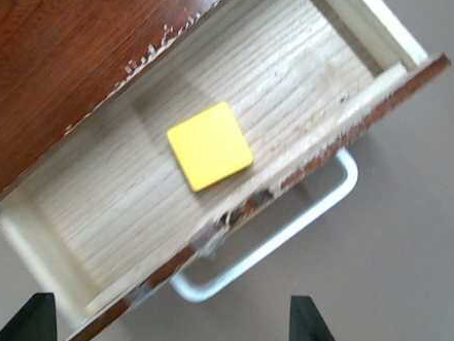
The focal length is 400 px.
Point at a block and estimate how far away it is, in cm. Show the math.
Position in the image: (210, 144)
Opposite edges: (178, 162), (241, 131)
Size in the image = sqrt((241 - 178)^2 + (162 - 131)^2) = 70 px
Physical size ≈ 5.1 cm
Depth = focal length * physical size / size in the image = 400 * 5.1 / 70 = 29.1 cm
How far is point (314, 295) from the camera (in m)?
0.441
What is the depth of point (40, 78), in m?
0.266
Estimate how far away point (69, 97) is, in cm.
26.3
